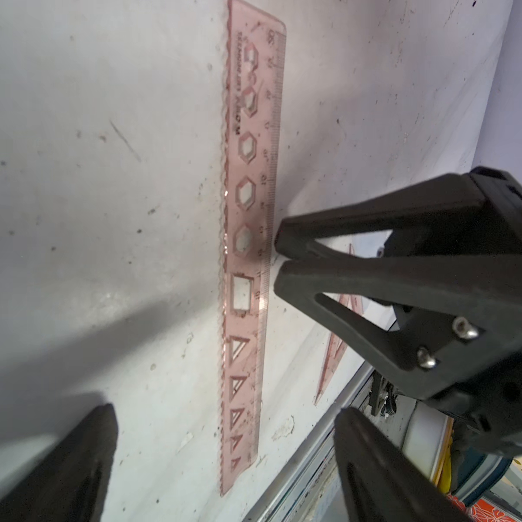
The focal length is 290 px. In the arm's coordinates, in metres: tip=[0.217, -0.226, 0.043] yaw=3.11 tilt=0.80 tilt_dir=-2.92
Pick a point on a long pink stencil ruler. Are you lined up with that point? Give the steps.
Long pink stencil ruler: at (247, 253)
Where the gripper would land, going straight down: (175, 378)
Offset right in the picture ≈ 0.040 m
Offset up in the picture ≈ 0.040 m
Picture right, in the arm's axes = (cos(yaw), sin(yaw)) = (cos(3.11), sin(3.11)) = (-1.000, 0.032)
Picture up, in the arm's axes = (-sin(yaw), cos(yaw)) = (-0.032, -1.000)
Move = offset right × picture right + offset up × picture up = 0.040 × (-1.000, 0.032) + 0.040 × (-0.032, -1.000) = (-0.041, -0.039) m
Goal = tip + move = (0.217, -0.226) + (-0.041, -0.039) = (0.176, -0.265) m
Length of the move = √((-0.041)² + (-0.039)²) = 0.057 m
Lined up (within 0.02 m)? 0.057 ≥ 0.02, so no
